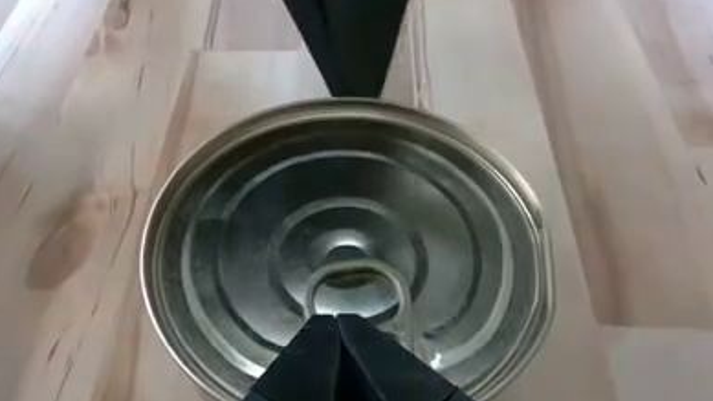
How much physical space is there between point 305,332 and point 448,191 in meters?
0.055

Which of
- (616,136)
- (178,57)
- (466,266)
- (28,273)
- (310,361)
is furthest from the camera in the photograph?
(178,57)

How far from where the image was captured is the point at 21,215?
6.58 inches

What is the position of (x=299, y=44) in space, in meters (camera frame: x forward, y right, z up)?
(0.220, -0.022, 0.057)

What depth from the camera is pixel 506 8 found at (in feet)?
0.777

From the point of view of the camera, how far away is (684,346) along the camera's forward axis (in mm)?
149

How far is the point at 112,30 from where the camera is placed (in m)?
0.225

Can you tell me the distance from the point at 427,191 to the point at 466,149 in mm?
13

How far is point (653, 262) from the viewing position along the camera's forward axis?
16.5 cm

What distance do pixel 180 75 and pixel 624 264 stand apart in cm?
15.2

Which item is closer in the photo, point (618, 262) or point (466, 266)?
point (466, 266)

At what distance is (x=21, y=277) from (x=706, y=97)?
0.218 meters

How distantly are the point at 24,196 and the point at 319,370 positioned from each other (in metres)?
0.136

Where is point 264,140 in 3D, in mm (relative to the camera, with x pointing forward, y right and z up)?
(134, -21, 14)

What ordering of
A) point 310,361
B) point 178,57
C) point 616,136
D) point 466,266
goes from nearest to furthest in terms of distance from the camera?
point 310,361 < point 466,266 < point 616,136 < point 178,57

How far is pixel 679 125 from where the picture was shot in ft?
0.650

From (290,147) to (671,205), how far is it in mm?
112

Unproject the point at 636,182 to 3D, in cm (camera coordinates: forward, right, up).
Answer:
(18.3, 8.0, 0.5)

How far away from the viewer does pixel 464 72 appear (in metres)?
0.212

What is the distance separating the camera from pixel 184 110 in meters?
0.197

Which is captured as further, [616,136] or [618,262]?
[616,136]

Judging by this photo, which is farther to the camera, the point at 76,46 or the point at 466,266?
the point at 76,46

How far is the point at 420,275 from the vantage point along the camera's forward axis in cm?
12.9
